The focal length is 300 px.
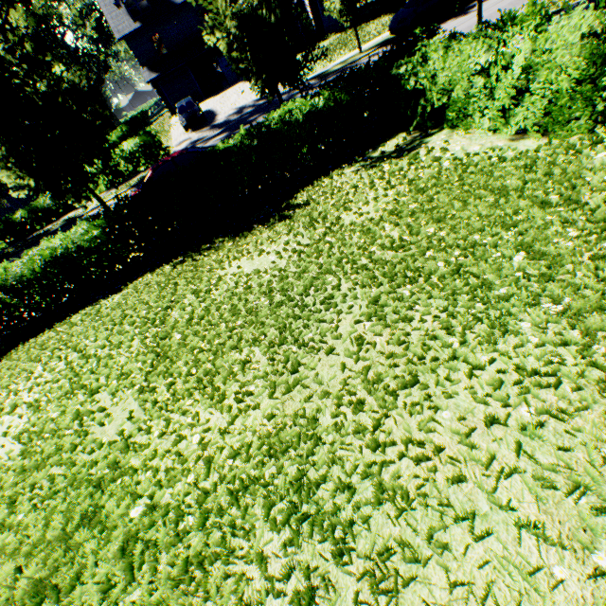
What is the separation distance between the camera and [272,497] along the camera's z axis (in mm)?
2131

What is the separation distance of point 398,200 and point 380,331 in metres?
3.01

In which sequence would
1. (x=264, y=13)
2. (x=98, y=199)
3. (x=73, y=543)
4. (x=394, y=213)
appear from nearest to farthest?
(x=73, y=543)
(x=394, y=213)
(x=264, y=13)
(x=98, y=199)

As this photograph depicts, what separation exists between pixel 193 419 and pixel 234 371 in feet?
2.23

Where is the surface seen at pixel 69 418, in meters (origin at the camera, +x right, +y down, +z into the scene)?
(-3.30, 1.63, 4.29)

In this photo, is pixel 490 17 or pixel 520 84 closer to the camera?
pixel 520 84

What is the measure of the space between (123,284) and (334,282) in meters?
7.01

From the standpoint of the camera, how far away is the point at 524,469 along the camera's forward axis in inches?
66.6

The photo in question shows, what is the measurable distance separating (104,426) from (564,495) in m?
4.52

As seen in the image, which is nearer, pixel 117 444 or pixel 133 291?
pixel 117 444

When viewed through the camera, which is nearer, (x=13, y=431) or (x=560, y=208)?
(x=560, y=208)

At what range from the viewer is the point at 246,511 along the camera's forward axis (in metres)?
1.98

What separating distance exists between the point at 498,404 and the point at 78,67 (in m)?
13.5

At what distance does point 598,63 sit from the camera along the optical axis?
376 centimetres

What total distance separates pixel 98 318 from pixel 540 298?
8.38m

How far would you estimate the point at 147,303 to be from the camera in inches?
262

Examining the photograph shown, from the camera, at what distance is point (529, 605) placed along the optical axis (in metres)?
1.30

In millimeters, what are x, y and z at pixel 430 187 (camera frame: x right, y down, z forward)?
(2105, -1917, 5008)

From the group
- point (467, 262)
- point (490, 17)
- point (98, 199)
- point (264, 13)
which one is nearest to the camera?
point (467, 262)

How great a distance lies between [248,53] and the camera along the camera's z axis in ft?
26.3

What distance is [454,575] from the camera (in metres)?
1.46

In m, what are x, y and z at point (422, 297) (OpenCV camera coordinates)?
(1.25, -0.05, 3.17)

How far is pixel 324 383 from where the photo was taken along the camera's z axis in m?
2.90
